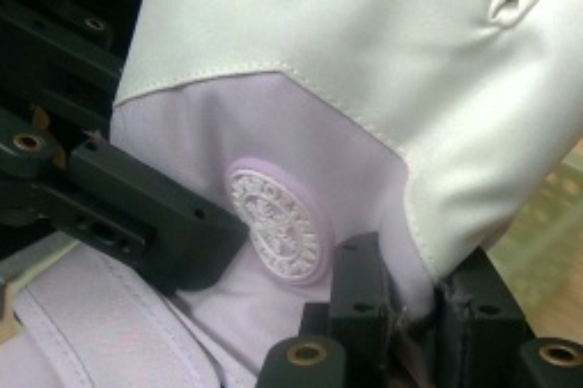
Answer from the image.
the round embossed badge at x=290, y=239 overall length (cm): 3
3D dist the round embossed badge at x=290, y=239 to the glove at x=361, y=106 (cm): 3
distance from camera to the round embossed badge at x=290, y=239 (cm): 10
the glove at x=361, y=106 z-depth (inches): 3
